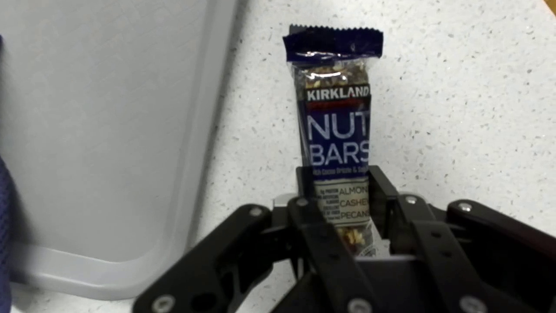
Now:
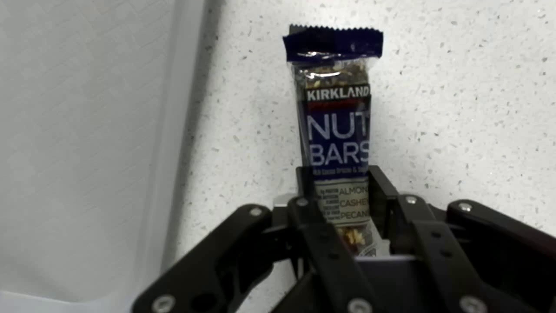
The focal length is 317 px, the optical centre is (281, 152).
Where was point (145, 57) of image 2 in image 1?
[178, 56]
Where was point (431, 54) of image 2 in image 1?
[428, 63]
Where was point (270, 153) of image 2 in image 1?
[283, 143]
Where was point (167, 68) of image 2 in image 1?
[197, 67]
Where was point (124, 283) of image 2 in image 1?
[154, 247]
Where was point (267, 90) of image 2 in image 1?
[283, 89]
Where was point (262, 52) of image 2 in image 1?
[280, 55]
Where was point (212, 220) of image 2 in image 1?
[231, 198]
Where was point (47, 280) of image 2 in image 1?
[90, 242]
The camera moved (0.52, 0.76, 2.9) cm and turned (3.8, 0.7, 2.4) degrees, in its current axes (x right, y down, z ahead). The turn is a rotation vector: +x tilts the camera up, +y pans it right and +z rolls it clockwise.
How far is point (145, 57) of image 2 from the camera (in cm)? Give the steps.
Match in image 1: (178, 56)
Lens distortion: small
With the camera's turn undone = (178, 56) rotated by (-3.8, -0.7, -2.4) degrees = (172, 83)
Shift in x = 172 - 145 = 27 px
Pixels from centre = 172 - 281 = -109 px
Depth = (focal length * move right - pixels from centre * move ahead) / shift = (317 * 0.52 - (-109) * 2.9) / 27 = (164.84 - (-316.1)) / 27 = 480.94 / 27 = 17.8 cm
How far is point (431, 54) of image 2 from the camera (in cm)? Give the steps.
Match in image 1: (428, 63)
Lens distortion: small
With the camera's turn undone = (428, 63) rotated by (-3.8, -0.7, -2.4) degrees = (418, 80)
Shift in y = 80 - 54 = 26 px
Pixels from centre = 80 - 152 = -72 px
Depth = (focal length * move down - pixels from centre * move ahead) / shift = (317 * 0.76 - (-72) * 2.9) / 26 = (240.92 - (-208.8)) / 26 = 449.72 / 26 = 17.3 cm
